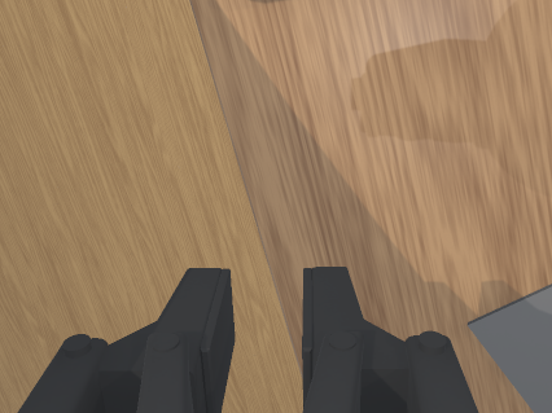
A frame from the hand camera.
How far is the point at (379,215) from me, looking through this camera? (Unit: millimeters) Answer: Maybe 250 millimetres.
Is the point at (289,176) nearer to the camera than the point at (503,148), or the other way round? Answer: the point at (503,148)
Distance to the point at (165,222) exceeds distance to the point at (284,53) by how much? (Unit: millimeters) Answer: Estimated 1076 millimetres.
